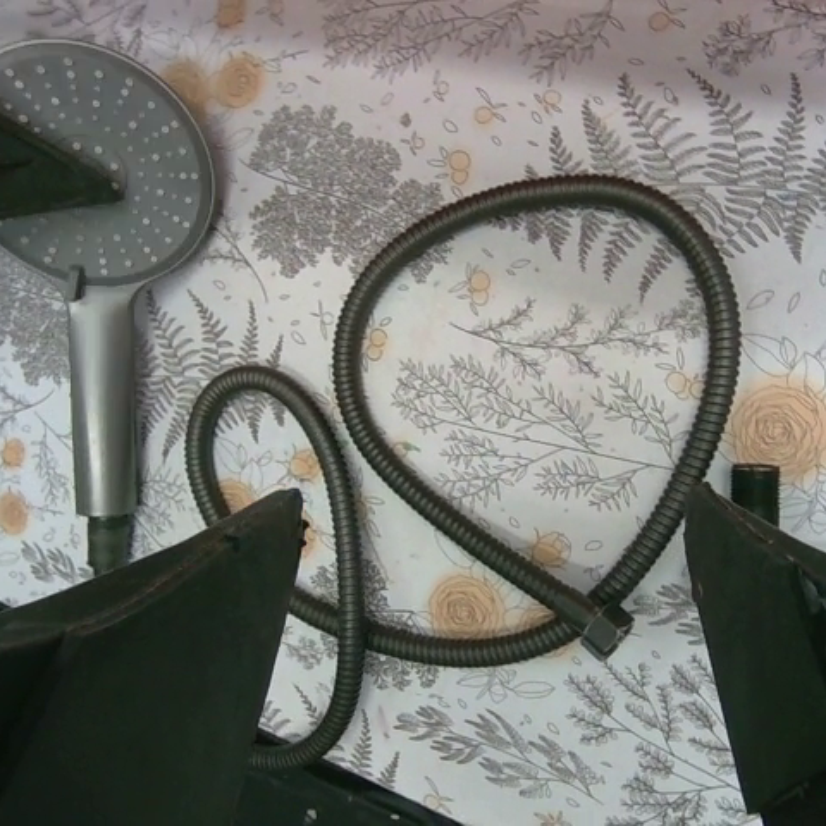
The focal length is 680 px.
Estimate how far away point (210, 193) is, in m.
0.36
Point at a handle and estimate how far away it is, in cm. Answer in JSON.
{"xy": [104, 327], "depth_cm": 38.0}
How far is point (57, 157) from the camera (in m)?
0.32
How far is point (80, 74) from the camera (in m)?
0.34
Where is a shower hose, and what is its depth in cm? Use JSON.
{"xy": [592, 615], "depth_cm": 29.0}
